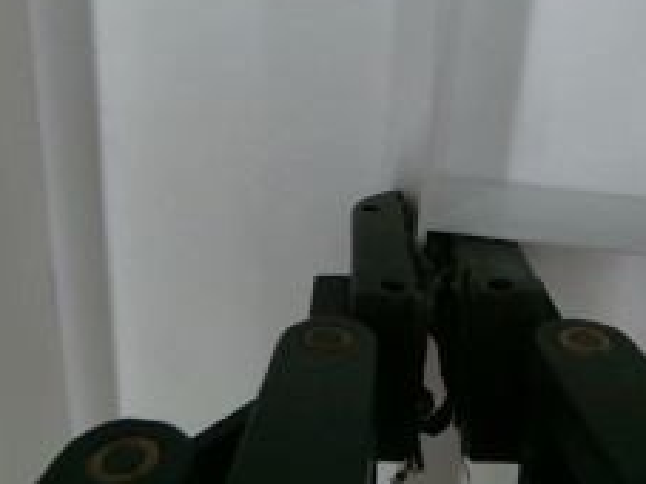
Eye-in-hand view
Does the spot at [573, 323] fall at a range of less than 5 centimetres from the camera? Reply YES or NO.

NO.

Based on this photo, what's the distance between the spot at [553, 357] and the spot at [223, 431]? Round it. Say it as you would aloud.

Four centimetres.

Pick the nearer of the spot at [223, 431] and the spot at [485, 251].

The spot at [223, 431].

